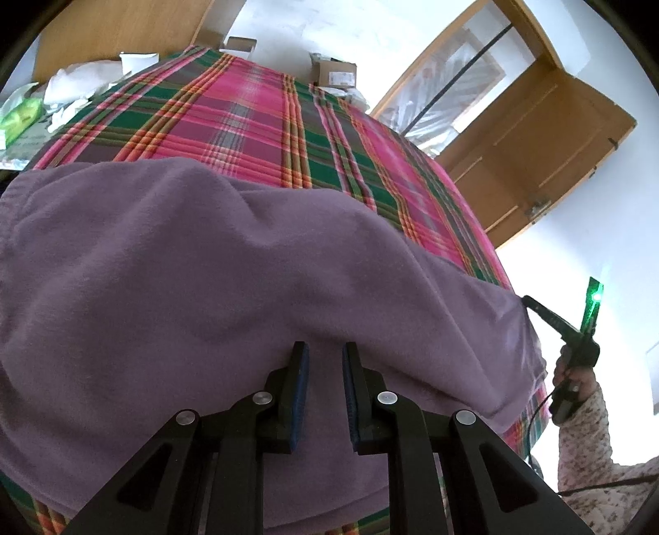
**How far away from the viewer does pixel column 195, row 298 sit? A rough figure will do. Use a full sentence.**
In camera coordinates, pixel column 195, row 298 has a depth of 10 cm.

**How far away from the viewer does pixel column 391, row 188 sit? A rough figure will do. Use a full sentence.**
In camera coordinates, pixel column 391, row 188 has a depth of 32 cm.

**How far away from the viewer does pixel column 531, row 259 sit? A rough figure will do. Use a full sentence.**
In camera coordinates, pixel column 531, row 259 has a depth of 125 cm.

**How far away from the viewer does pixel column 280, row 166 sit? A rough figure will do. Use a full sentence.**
In camera coordinates, pixel column 280, row 166 has a depth of 22 cm.

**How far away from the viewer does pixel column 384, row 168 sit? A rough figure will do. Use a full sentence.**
In camera coordinates, pixel column 384, row 168 has a depth of 36 cm.

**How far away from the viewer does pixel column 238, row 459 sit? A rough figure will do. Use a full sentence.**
In camera coordinates, pixel column 238, row 459 has a depth of 5 cm.

